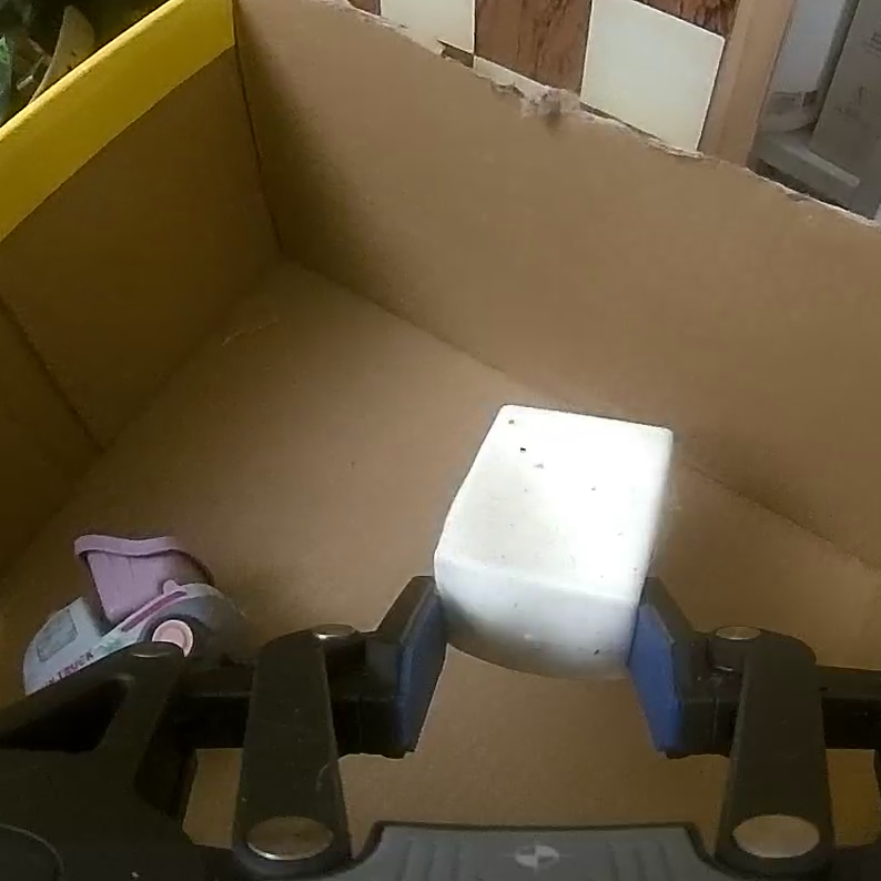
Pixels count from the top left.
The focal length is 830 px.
the white foam cube located at <549, 535> width estimate: 3.5 centimeters
the white foam cube located at <549, 535> camera depth: 13.7 centimeters
